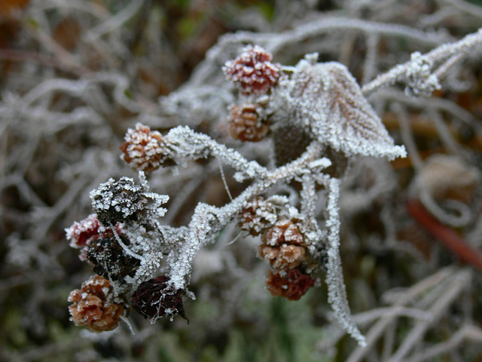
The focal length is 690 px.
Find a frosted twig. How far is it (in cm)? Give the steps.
Pixel: (335, 268)
Edge pixels: (329, 180), (361, 345)
Size in pixels = √((361 - 329)² + (345 - 180)²) = 168 px
Actual size ≈ 3.1 cm
Distance = focal length · actual size / size in pixels = 690 · 3.1 / 168 = 12.7 cm
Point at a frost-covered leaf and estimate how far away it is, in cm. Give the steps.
Pixel: (337, 110)
Edge pixels: (294, 72), (392, 158)
Size in pixels = √((392 - 294)² + (158 - 72)²) = 130 px
Actual size ≈ 2.6 cm
Distance = focal length · actual size / size in pixels = 690 · 2.6 / 130 = 13.8 cm
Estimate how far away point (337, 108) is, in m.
0.136
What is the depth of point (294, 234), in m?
0.121
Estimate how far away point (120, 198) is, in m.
0.113
